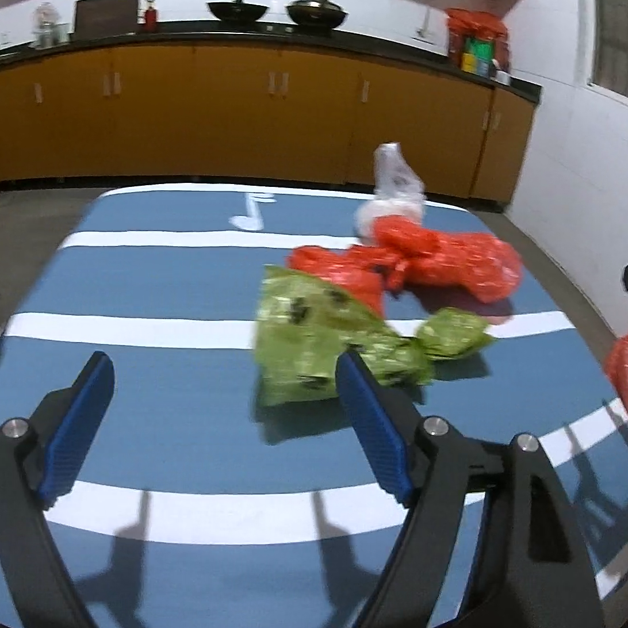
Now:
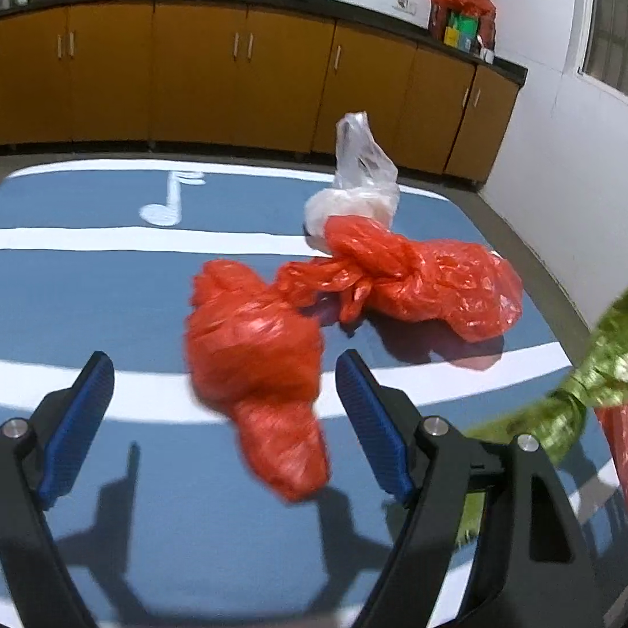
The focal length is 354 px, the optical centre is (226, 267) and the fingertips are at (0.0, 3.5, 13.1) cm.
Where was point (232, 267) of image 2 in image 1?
[317, 248]
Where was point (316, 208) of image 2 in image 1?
[364, 214]
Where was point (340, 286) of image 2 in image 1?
[386, 261]
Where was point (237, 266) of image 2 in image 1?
[320, 248]
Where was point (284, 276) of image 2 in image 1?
[349, 254]
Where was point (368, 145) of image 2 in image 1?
[400, 166]
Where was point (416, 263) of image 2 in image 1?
[438, 244]
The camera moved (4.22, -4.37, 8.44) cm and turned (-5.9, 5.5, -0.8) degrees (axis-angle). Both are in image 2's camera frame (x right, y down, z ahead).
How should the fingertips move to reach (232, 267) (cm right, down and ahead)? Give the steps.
In image 1: (317, 248)
Lens distortion: small
With the camera's turn undone = (317, 248) rotated by (5.9, -5.5, 0.8) degrees = (283, 213)
Parallax in y = 213 - 267 = -54 px
Pixels from centre = 213 - 267 = -54 px
Depth = (focal length * move down - pixels from centre * move ahead) / parallax = (354 * (-4.37) - (-54) * 8.44) / (-54) = (-1546.98 - (-455.76)) / (-54) = -1091.22 / (-54) = 20.2 cm
Right of the camera = (x - centre x) * depth / focal length = (232 - 226) * 20.2 / 354 = 0.3 cm
Down from the camera = (y - centre y) * depth / focal length = (267 - 267) * 20.2 / 354 = 0.0 cm
Offset = (right, down, depth) - fingertips = (0.3, 0.0, 20.2) - (0.0, 3.5, 13.1) = (0.3, -3.5, 7.1) cm
Would the fingertips close on that exact spot? no
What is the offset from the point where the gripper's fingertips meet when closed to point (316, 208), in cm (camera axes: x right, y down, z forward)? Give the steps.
In image 1: (364, 214)
Lens distortion: too large to triangulate
Estimated depth: about 26.9 cm
Right of the camera: about 7.1 cm
Down from the camera: about -4.7 cm
Offset = (right, down, depth) - fingertips = (7.1, -4.7, 26.9) - (0.0, 3.5, 13.1) = (7.1, -8.2, 13.8) cm
Would the fingertips close on that exact spot? no
